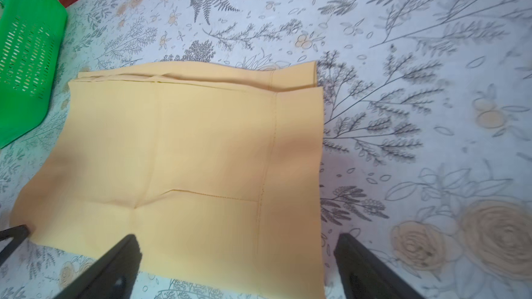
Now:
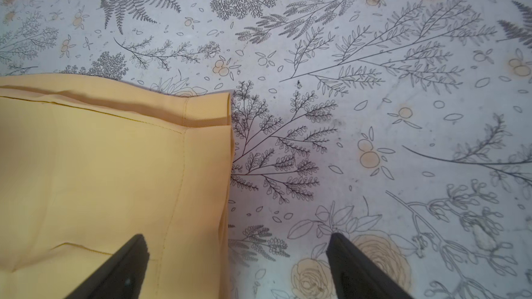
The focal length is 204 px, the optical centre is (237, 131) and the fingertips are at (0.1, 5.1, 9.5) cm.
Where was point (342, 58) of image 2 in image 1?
[448, 16]
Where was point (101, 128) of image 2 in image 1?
[198, 98]
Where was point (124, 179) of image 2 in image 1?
[218, 140]
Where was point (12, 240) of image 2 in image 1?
[130, 187]
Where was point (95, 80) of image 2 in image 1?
[188, 64]
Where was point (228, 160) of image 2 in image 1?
[321, 118]
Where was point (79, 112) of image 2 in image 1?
[179, 87]
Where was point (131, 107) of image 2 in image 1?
[222, 80]
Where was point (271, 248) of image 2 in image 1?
[366, 209]
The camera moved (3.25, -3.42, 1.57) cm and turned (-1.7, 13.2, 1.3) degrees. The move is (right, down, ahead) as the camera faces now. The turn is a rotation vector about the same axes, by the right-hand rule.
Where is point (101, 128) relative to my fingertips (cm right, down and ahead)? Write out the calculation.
Match in image 1: (198, 98)
Lens distortion: small
With the camera's turn undone = (198, 98) rotated by (1.7, -13.2, -1.3) degrees = (145, 91)
Disparity in x = 145 − 101 = 44 px
Pixels from centre = 145 − 237 = -92 px
Depth = (focal length × move right − pixels from centre × move ahead) ÷ disparity = (204 × 3.25 − (-92) × 1.57) ÷ 44 = (663 − (-144.44)) ÷ 44 = 807.44 ÷ 44 = 18.4 cm
Right of the camera = (x − centre x) × depth ÷ focal length = (101 − 237) × 18.4 ÷ 204 = -12.3 cm
Down from the camera = (y − centre y) × depth ÷ focal length = (128 − 131) × 18.4 ÷ 204 = -0.3 cm
From the fingertips = (right, down, depth) − fingertips = (-12.3, -0.3, 18.4) − (0.1, 5.1, 9.5) = (-12.4, -5.4, 8.9) cm
Between the fingers? no
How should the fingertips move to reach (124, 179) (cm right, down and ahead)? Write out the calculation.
Match in image 1: (218, 140)
Lens distortion: small
With the camera's turn undone = (218, 140) rotated by (1.7, -13.2, -1.3) degrees = (169, 135)
Disparity in x = 169 − 124 = 45 px
Pixels from centre = 169 − 237 = -68 px
Depth = (focal length × move right − pixels from centre × move ahead) ÷ disparity = (204 × 3.25 − (-68) × 1.57) ÷ 45 = (663 − (-106.76)) ÷ 45 = 769.76 ÷ 45 = 17.1 cm
Right of the camera ≈ -9.5 cm
Down from the camera ≈ 3.7 cm
From the fingertips = (right, down, depth) − fingertips = (-9.5, 3.7, 17.1) − (0.1, 5.1, 9.5) = (-9.6, -1.4, 7.6) cm
Between the fingers? no
